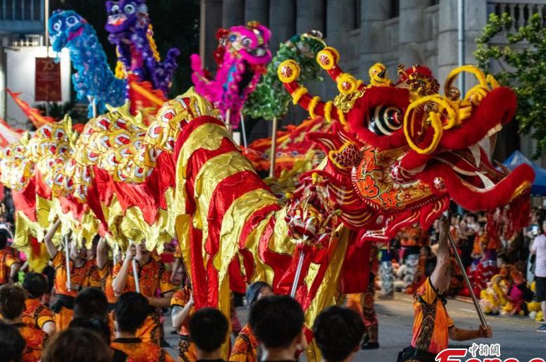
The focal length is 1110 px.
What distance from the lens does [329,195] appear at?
725cm

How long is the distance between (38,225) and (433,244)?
8.84 metres

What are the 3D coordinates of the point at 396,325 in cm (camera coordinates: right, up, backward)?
(172, -202, -1545)

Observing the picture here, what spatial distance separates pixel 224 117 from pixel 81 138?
3034 mm

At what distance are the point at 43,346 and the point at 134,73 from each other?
660 cm

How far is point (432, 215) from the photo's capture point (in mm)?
6875

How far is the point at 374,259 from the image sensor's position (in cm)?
1419

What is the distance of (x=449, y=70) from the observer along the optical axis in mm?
21586

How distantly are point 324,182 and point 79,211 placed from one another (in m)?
5.00

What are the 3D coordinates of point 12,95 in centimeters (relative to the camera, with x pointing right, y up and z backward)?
(-378, 125, -1602)

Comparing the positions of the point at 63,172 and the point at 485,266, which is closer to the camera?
the point at 63,172

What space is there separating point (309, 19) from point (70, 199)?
753 inches

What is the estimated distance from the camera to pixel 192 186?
345 inches

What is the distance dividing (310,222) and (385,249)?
11.8m

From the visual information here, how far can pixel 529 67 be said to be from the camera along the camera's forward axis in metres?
18.8

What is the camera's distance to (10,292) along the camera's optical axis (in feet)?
22.5

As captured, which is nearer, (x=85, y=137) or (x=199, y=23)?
(x=85, y=137)

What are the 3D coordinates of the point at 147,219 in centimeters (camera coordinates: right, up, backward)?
(-112, -34, -985)

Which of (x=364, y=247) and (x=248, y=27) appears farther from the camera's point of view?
(x=248, y=27)

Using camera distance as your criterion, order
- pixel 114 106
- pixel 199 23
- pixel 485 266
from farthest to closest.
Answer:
pixel 199 23 → pixel 485 266 → pixel 114 106

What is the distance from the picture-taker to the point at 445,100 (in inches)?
265

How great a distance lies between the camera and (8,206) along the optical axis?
3029cm

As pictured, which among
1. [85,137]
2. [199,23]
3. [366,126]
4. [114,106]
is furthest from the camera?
[199,23]
